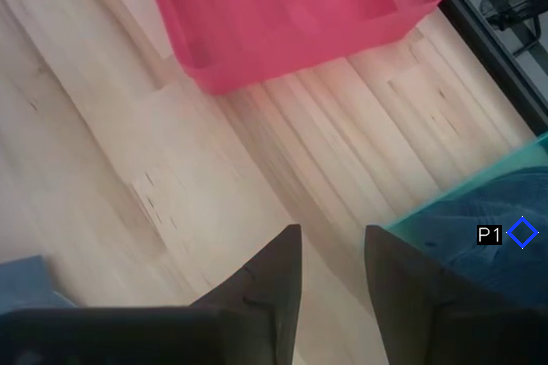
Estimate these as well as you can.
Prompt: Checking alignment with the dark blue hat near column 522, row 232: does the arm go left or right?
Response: right

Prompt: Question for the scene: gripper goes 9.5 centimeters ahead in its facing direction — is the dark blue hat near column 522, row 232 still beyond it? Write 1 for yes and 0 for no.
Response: 1

